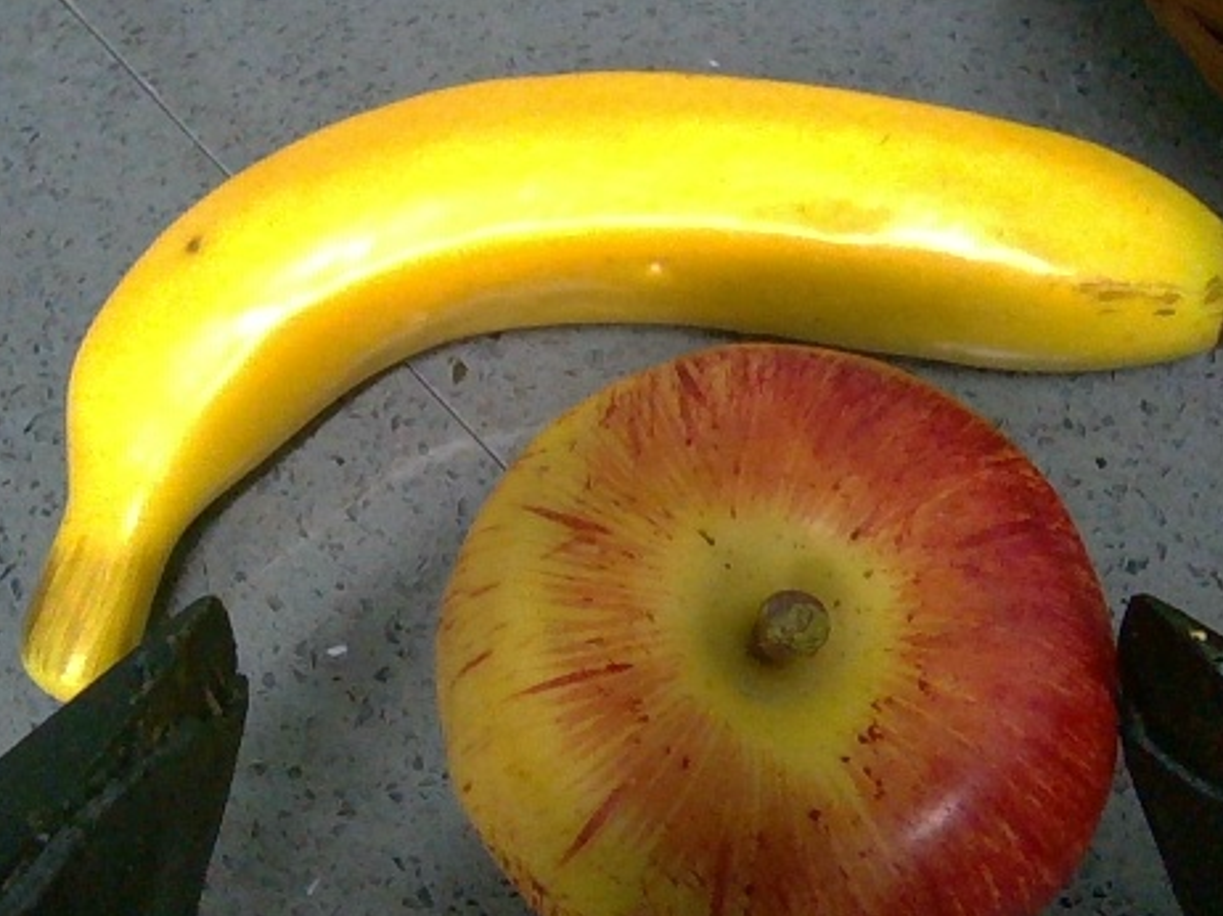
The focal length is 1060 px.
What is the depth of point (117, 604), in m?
0.157
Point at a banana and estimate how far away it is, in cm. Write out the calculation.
Position in the image: (840, 218)
Opposite edges: (69, 449), (1082, 140)
Size in the image = sqrt((1082 - 69)^2 + (449 - 140)^2) = 1059 px
Real size: about 16.0 cm
Depth = focal length * real size / size in the image = 1060 * 16.0 / 1059 = 16.0 cm
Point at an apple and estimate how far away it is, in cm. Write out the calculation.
Position in the image: (776, 639)
Opposite edges: (438, 677), (1113, 677)
Size in the image = 1113 - 438 = 675 px
Real size: about 6.0 cm
Depth = focal length * real size / size in the image = 1060 * 6.0 / 675 = 9.4 cm
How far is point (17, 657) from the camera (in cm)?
17.1
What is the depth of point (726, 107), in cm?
16.1
